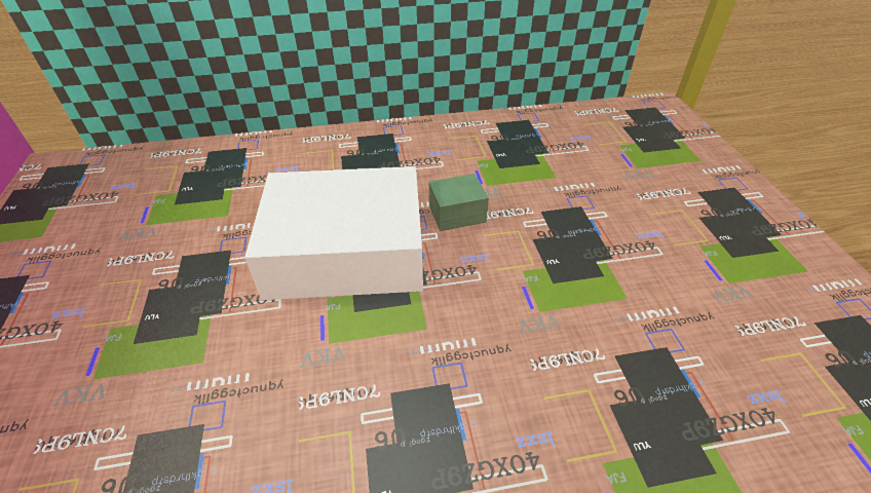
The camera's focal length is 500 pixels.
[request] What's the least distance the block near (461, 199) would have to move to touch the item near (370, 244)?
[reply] 0.018 metres
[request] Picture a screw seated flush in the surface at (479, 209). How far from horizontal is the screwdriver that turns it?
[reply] 0 degrees
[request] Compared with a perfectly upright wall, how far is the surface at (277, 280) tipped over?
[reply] 0 degrees
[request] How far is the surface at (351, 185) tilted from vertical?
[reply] 90 degrees
